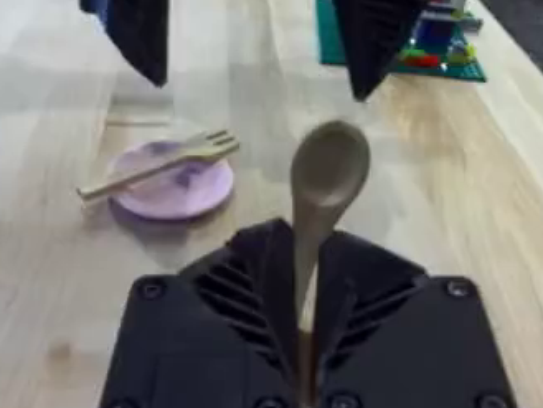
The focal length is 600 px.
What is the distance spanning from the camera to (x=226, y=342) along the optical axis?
13.1 centimetres

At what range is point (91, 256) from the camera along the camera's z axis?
34.3 cm

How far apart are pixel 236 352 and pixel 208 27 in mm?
507

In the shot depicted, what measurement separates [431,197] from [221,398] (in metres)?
0.327

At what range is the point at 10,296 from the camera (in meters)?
0.317

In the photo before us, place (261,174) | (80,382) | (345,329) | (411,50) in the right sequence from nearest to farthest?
(345,329)
(80,382)
(261,174)
(411,50)

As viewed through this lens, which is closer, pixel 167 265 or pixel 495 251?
pixel 167 265

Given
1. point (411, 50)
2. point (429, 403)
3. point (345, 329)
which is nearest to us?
point (429, 403)

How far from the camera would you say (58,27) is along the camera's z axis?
55.3 centimetres

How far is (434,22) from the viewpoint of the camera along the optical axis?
58.0 centimetres

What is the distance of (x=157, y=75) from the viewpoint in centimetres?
27.6

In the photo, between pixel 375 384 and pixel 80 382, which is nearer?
pixel 375 384

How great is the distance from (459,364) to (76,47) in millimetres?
487

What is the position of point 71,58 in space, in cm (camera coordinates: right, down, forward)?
(-16.7, -12.2, 51.3)

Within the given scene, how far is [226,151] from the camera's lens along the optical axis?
1.347 ft

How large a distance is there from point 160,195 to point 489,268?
0.208 metres

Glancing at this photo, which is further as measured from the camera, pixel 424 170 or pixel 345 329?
pixel 424 170

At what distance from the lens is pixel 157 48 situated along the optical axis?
277 millimetres

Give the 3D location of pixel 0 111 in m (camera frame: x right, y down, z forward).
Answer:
(-0.194, -0.067, 0.442)

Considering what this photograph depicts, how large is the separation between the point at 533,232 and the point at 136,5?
0.949ft

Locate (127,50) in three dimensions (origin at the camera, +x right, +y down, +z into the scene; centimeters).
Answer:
(-6.5, -7.0, 27.5)

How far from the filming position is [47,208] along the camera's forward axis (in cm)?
36.9

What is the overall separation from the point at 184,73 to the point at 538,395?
0.364 meters
